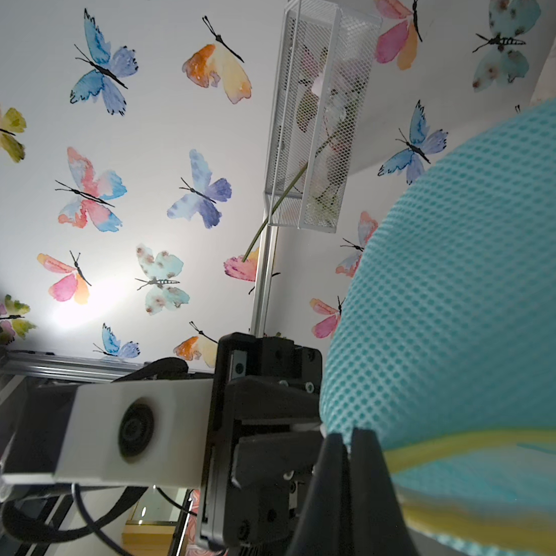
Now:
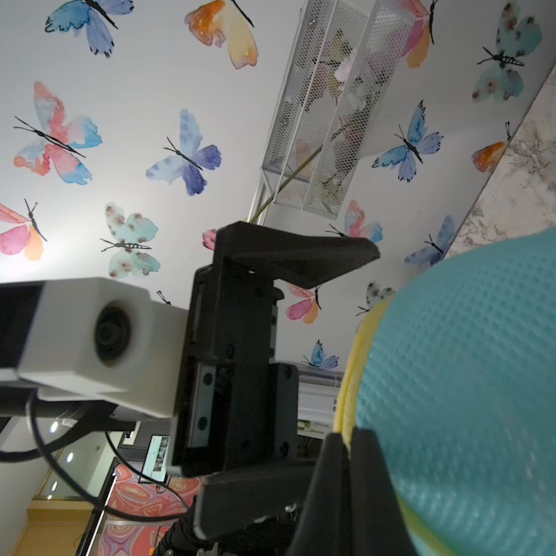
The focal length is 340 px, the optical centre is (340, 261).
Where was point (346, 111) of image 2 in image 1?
[329, 124]
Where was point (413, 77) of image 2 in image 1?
[404, 78]
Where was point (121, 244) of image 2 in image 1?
[153, 281]
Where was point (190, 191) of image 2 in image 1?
[208, 224]
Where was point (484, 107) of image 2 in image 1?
[488, 94]
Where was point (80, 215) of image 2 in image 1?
[116, 259]
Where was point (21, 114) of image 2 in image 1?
[59, 177]
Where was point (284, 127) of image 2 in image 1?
[280, 150]
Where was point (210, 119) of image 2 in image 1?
[215, 155]
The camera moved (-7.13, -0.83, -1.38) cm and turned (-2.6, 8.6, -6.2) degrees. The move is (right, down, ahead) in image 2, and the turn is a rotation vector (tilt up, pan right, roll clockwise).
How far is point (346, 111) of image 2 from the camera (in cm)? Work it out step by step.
Match in image 1: (329, 124)
Lens distortion: small, but non-square pixels can throw off triangulation
Depth by eye ~ 43.9 cm
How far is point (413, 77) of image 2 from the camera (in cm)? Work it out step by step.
Match in image 1: (404, 78)
Lens distortion: small, but non-square pixels can throw off triangulation
Depth by eye ~ 60.0 cm
